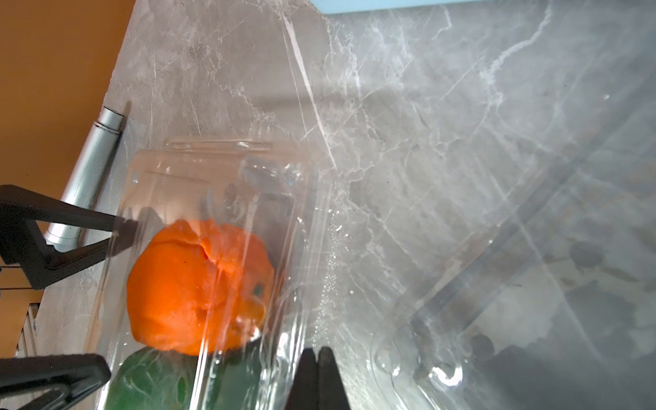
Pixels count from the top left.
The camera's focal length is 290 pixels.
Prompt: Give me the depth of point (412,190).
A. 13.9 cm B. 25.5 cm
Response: A

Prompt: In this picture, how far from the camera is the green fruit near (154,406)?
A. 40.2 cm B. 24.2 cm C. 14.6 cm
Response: C

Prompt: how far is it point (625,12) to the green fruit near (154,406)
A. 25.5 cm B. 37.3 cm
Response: A

